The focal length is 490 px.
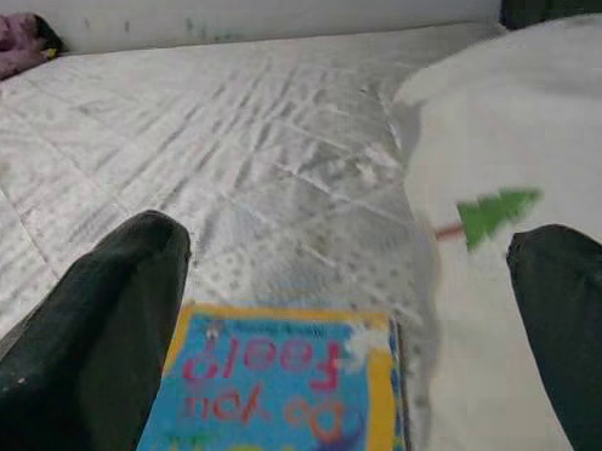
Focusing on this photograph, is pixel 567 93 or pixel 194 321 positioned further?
pixel 194 321

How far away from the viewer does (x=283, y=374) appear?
0.338 metres

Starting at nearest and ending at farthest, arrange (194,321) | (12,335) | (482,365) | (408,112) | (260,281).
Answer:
(12,335) < (482,365) < (194,321) < (260,281) < (408,112)

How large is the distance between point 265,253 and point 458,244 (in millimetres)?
237

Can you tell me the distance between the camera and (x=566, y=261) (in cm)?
8.3

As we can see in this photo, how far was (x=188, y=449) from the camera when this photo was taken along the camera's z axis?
29.3cm

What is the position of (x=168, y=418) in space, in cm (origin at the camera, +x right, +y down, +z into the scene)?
(-8.2, 12.0, 31.1)

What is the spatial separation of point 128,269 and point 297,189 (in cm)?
50.2

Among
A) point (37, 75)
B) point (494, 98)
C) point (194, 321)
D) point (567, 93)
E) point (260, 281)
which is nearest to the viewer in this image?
point (567, 93)

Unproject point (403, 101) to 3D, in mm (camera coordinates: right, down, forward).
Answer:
(118, -143, 567)

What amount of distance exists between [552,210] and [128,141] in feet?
2.186

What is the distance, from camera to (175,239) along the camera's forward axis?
0.318ft

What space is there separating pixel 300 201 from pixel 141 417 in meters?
0.474

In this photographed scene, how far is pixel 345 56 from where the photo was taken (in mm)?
1107

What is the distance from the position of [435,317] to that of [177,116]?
0.693 metres

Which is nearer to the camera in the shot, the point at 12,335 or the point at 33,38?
the point at 12,335

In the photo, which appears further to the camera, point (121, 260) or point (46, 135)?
point (46, 135)

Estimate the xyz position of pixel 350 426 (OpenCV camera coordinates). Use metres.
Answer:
(0.030, 0.121, 0.299)

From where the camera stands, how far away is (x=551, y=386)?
0.289ft

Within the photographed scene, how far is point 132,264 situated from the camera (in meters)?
0.075

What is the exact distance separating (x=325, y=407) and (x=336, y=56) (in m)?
0.947

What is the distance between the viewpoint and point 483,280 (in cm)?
23.3

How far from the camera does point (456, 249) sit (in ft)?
0.852
